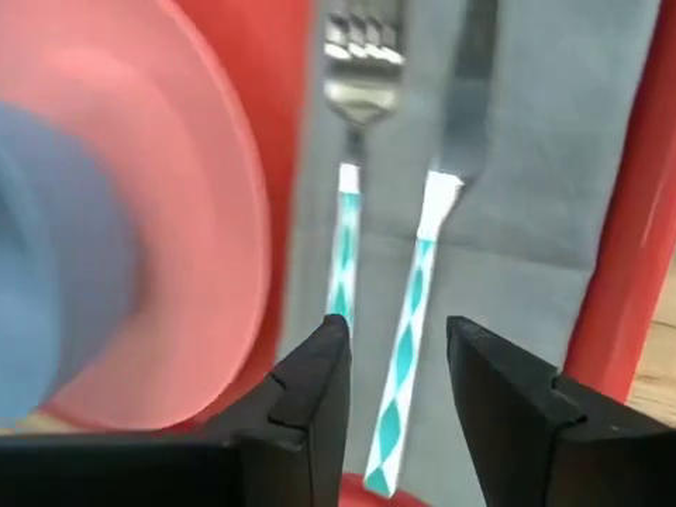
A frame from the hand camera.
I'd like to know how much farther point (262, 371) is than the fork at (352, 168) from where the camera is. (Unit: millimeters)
49 mm
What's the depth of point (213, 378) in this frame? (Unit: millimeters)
231 mm
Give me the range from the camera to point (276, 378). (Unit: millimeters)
74 mm
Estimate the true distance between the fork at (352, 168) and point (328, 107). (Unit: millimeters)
26 mm
